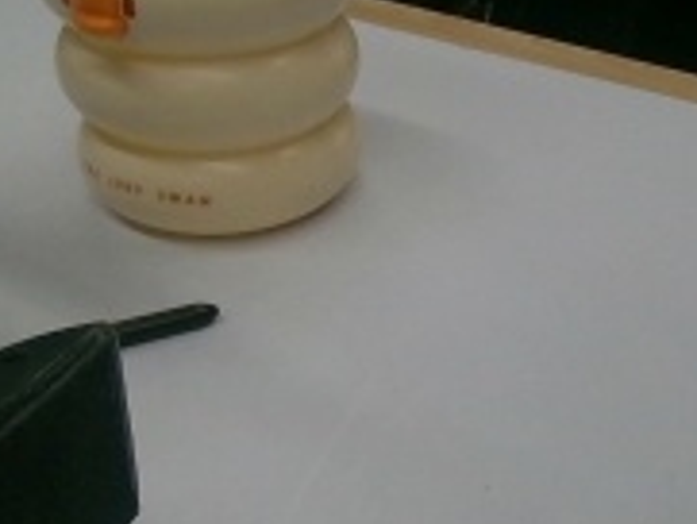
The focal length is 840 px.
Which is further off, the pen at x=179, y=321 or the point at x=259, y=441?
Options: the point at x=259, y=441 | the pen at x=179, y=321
the pen at x=179, y=321
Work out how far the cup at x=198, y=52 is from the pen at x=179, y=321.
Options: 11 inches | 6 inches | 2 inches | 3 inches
3 inches
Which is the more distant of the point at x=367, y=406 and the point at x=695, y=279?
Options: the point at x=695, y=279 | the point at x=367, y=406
the point at x=695, y=279
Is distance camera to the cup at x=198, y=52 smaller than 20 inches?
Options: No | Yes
Yes
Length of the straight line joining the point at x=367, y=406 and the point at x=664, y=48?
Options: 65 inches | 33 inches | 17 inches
65 inches
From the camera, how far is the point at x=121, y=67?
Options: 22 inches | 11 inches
11 inches
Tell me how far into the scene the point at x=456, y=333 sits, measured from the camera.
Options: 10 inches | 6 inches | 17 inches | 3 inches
10 inches
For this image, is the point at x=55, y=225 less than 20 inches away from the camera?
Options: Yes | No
Yes
